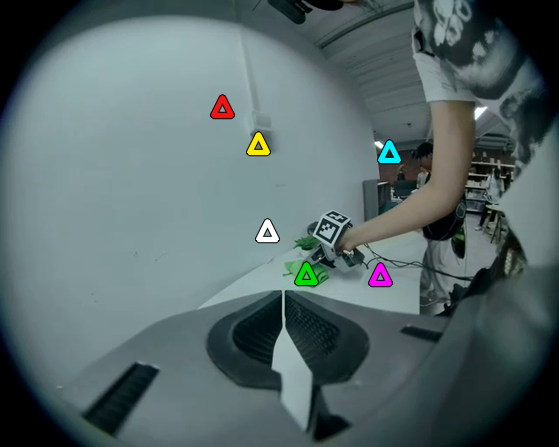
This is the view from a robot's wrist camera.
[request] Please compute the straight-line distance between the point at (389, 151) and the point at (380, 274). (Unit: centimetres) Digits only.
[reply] 623.5
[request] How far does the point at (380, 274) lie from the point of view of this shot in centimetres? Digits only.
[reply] 35.3
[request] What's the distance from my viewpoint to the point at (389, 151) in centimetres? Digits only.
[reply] 400.8
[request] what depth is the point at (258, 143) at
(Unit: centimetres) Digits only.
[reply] 49.8
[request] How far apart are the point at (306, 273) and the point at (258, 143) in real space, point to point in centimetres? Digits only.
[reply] 53.9
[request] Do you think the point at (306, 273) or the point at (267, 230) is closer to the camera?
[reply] point at (306, 273)
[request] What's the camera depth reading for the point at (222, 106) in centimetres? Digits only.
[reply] 38.4
